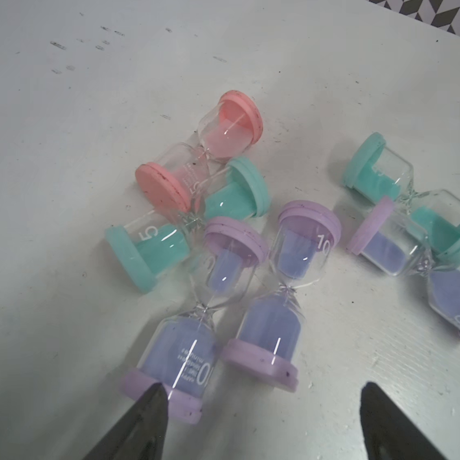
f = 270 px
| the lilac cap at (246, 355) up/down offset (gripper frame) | down 2.4 centimetres |
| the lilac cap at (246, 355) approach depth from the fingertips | 3.1 centimetres |
